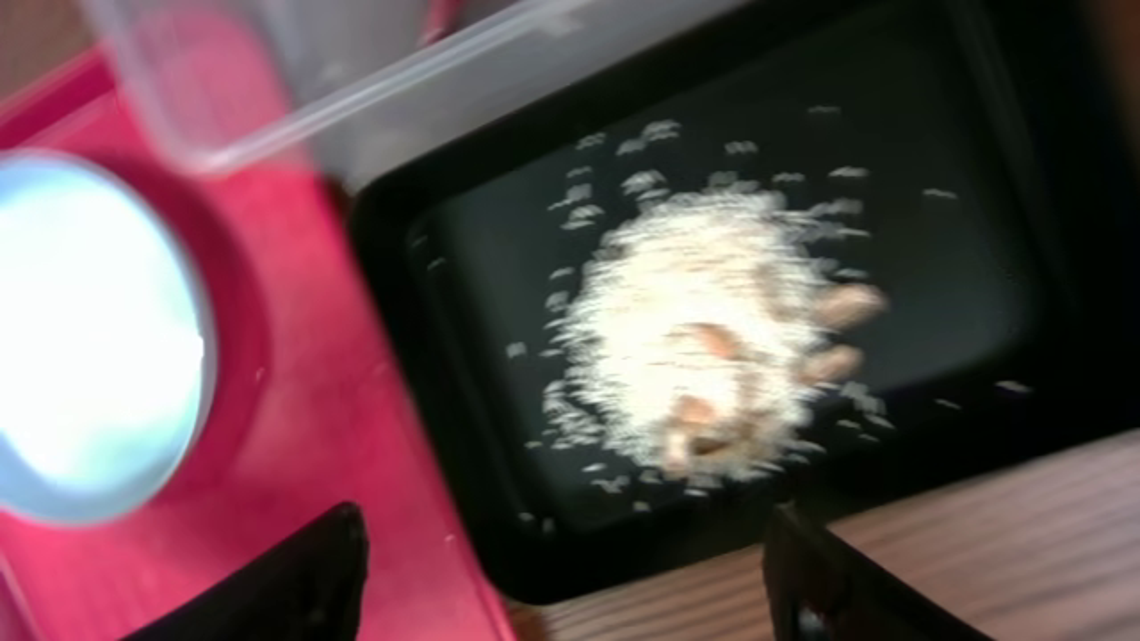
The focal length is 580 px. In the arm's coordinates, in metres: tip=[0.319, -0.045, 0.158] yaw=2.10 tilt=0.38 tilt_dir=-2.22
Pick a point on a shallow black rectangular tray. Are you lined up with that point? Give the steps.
Shallow black rectangular tray: pixel (1000, 266)
Spot straight below the gripper: (620, 370)
Offset right in the picture ≈ 0.150 m
Offset up in the picture ≈ 0.047 m
Picture right, in the arm's axes = (cos(yaw), sin(yaw)) = (cos(2.10), sin(2.10)) = (-0.505, 0.863)
Picture up, in the arm's axes = (-sin(yaw), cos(yaw)) = (-0.863, -0.505)
Move = offset right * picture right + offset up * picture up = 0.150 * (-0.505, 0.863) + 0.047 * (-0.863, -0.505) = (-0.116, 0.106) m
Target = tip + move = (0.319, -0.045) + (-0.116, 0.106) = (0.203, 0.061) m
Distance to move = sqrt((-0.116)^2 + 0.106^2) = 0.157 m
Lined up (within 0.02 m)? 0.157 >= 0.02, so no
